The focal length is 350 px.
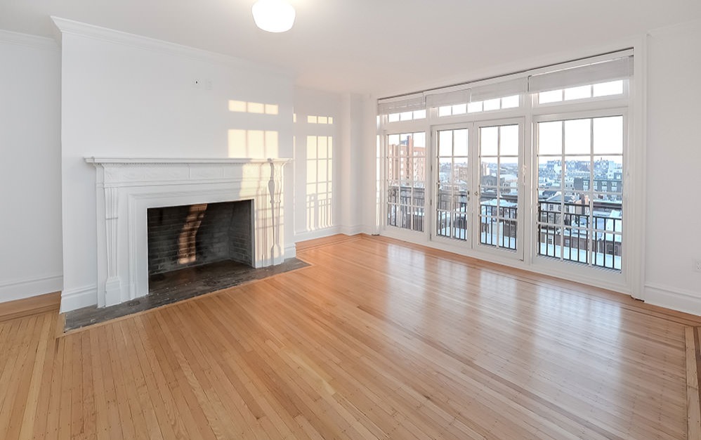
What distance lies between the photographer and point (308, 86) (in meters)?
5.95

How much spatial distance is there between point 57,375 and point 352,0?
137 inches

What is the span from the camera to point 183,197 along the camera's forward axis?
13.2 feet

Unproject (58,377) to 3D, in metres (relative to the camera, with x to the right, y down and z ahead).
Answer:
(-1.94, 1.05, 2.36)

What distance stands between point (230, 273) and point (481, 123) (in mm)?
4053

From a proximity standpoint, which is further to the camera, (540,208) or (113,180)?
(540,208)

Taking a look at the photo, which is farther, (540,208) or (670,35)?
(540,208)

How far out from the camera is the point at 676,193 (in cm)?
347

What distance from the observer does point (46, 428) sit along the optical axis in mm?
1905

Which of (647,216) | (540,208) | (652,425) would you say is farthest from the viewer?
(540,208)

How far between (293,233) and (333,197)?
5.85 feet

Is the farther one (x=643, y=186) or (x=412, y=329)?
(x=643, y=186)

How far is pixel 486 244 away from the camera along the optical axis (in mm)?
5285

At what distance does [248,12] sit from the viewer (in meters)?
3.08

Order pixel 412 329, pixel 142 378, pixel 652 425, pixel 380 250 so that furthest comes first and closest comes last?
pixel 380 250 → pixel 412 329 → pixel 142 378 → pixel 652 425

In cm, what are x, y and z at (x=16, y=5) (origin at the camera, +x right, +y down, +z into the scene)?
(-275, -176, 292)

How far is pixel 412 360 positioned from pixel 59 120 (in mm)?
4305

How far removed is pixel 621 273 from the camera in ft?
12.9

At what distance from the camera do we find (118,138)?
3633 mm

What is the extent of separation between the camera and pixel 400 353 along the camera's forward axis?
2.64m

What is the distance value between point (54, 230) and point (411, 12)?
4.29 m

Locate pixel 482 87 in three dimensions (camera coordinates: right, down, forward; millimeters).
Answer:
(1837, -1847, 4949)

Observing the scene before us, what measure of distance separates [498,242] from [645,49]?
272 centimetres
